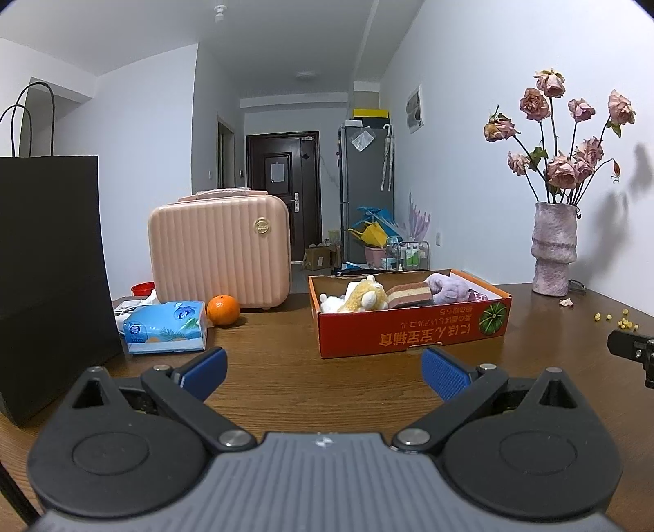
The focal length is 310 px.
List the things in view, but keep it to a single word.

Suitcase

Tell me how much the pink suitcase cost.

Can't tell from the photo.

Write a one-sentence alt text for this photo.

A pink suitcase, an open red box of soft toys and a vase of dried-looking roses stand on a wooden table in a home.

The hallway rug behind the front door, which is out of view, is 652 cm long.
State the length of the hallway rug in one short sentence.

The hallway rug is 652 cm long.

how far is the pink layered cake-shaped toy located at <409, 295> from the purple plush located at <449, 286> in real life

Roughly 7.1 centimetres.

